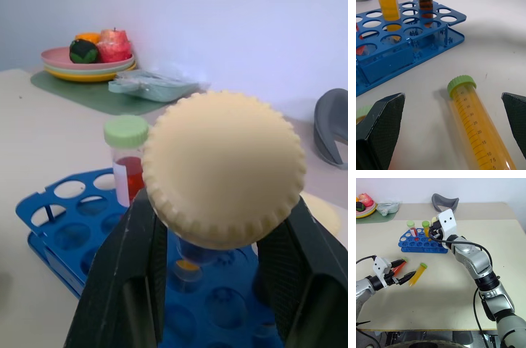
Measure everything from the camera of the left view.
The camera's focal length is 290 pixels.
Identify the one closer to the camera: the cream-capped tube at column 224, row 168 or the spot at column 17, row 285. The cream-capped tube at column 224, row 168 is the nearer one.
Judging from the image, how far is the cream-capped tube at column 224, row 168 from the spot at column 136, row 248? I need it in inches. Close to 1.0 in.
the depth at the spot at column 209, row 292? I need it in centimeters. The camera is 18.3 cm from the spot at column 209, row 292.
